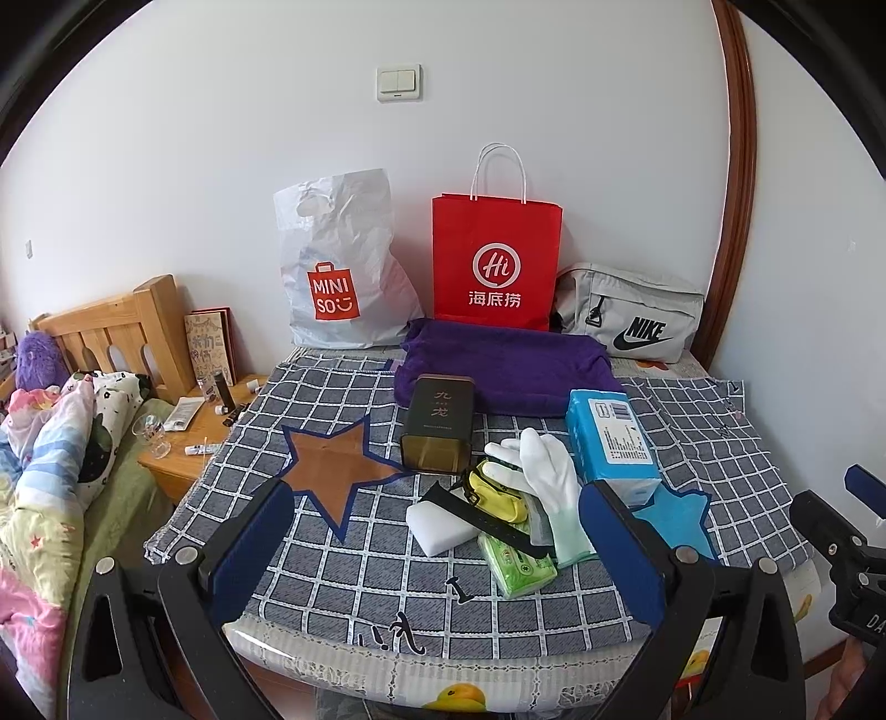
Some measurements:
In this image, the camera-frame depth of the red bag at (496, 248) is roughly 21.7 in.
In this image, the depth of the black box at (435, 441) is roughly 14.4 in.
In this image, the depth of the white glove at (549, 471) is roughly 12.4 in.
